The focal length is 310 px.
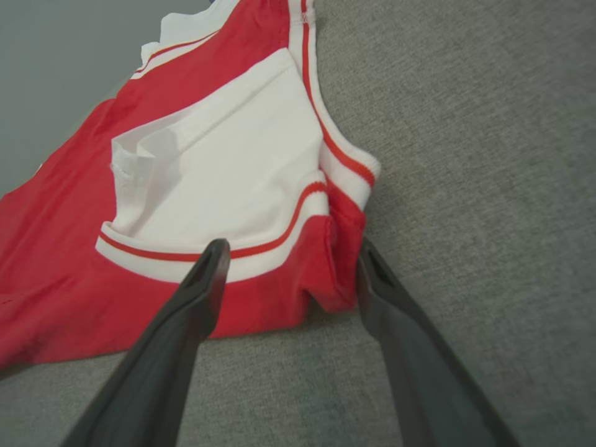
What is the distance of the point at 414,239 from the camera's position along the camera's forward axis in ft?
0.351

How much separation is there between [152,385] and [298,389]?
6.4 cm

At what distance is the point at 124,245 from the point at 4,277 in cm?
16.3

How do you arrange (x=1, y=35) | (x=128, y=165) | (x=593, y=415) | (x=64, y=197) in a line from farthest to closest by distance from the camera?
(x=1, y=35) > (x=64, y=197) > (x=128, y=165) > (x=593, y=415)

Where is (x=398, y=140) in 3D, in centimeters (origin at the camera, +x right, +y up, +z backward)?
(3.9, 3.2, -12.1)

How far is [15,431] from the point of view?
173 millimetres

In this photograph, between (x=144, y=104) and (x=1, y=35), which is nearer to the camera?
(x=144, y=104)

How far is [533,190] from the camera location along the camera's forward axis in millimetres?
97

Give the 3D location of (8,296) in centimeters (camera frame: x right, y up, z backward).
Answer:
(-21.3, -5.4, -20.7)

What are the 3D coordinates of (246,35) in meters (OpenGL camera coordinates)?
(-0.031, 0.114, -0.182)

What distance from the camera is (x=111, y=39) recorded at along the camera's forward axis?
22.10 inches

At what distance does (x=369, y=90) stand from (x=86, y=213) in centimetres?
19.9

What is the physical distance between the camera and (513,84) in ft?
0.359

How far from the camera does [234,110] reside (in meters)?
0.164

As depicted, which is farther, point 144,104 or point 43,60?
point 43,60

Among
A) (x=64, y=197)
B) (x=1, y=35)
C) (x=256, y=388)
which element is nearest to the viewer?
(x=256, y=388)

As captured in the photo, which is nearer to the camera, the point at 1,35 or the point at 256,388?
the point at 256,388

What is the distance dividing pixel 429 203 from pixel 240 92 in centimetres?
11.5

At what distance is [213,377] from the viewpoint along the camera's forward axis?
4.94 inches

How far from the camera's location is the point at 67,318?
163mm

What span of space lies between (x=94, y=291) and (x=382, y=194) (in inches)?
6.15

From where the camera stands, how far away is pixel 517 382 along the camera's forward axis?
0.287ft

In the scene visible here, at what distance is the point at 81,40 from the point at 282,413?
2.403ft
